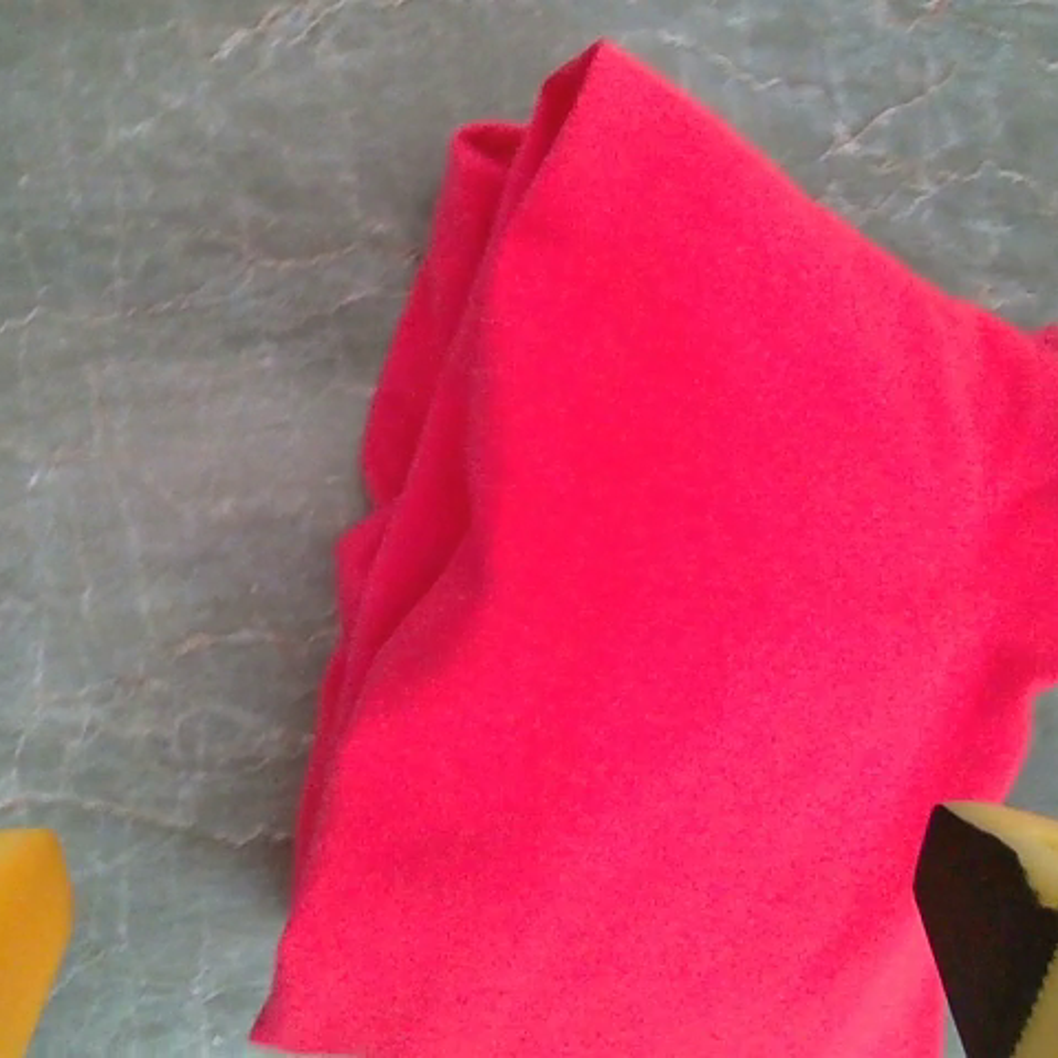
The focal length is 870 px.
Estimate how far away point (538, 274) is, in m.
0.16
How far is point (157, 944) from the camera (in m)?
0.18
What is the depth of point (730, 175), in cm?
16.6
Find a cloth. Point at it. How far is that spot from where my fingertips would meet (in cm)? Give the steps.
Where the fingertips would meet: pixel (489, 851), depth ≈ 9.4 cm
Cloth: pixel (721, 563), depth ≈ 16.3 cm
Forward = object depth - fingertip depth = 16.3 - 9.4 = 6.9 cm
Right of the fingertips ≈ 4.5 cm
Down from the fingertips ≈ -2.9 cm
Straight-line distance = sqrt(forward^2 + right^2 + down^2) = sqrt(6.9^2 + 4.5^2 + (-2.9)^2) = 8.7 cm
